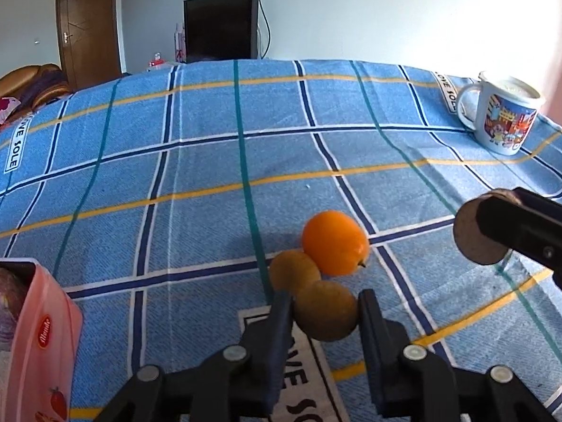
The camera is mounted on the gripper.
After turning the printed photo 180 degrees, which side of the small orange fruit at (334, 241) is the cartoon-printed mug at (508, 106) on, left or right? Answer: left
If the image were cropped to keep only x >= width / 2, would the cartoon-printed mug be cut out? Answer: no
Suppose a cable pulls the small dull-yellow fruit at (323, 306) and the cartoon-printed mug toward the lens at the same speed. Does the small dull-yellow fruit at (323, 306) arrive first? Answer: yes
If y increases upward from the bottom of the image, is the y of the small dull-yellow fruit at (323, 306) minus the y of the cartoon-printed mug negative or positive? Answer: negative
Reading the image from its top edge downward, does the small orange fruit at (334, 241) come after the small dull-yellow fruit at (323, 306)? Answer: no
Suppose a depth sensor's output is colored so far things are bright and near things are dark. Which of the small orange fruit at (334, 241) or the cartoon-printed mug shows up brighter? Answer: the cartoon-printed mug
